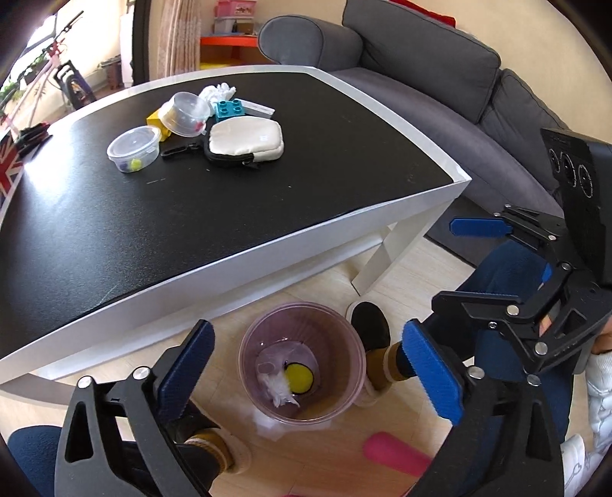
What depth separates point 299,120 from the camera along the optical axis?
0.272m

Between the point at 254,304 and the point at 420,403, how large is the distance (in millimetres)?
552

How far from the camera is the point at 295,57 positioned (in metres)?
0.516

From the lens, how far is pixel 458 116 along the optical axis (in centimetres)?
74.4

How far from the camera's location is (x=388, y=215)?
23.7 cm

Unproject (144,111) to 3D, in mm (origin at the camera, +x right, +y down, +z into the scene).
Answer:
(-253, -229, 241)

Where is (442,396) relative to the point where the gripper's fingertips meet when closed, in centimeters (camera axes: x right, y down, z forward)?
(4.9, 1.5, -6.5)

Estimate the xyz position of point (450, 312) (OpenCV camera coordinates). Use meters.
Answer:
(0.081, 0.030, 0.115)

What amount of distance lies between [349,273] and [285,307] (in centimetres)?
34.7

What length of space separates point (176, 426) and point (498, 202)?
104.3 centimetres

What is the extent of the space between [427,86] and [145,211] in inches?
46.91

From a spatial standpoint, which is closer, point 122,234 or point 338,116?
point 122,234

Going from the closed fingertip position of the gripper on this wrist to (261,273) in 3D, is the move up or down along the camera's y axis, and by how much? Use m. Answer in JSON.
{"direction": "up", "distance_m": 0.024}

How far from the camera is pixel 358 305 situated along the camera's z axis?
61.8 centimetres

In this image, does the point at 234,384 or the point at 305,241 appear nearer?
the point at 305,241

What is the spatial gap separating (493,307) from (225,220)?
18.1cm

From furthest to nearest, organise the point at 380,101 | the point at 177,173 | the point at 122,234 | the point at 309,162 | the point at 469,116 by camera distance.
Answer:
the point at 469,116
the point at 380,101
the point at 309,162
the point at 177,173
the point at 122,234

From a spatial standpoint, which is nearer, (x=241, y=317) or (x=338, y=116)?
(x=338, y=116)

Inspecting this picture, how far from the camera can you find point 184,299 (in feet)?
0.499

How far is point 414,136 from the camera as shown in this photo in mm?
342

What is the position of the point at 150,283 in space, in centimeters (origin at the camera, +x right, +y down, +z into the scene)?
(-10.0, 1.5, 12.5)

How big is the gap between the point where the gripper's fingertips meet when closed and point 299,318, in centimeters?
33.5

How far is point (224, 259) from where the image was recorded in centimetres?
14.8

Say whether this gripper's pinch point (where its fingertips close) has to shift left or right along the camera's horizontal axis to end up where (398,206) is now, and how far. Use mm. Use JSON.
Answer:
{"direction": "right", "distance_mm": 95}

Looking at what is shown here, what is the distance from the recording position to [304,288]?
2.137 ft

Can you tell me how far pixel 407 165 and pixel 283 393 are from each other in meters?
0.503

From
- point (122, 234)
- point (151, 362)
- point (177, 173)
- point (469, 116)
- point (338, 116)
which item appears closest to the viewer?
point (122, 234)
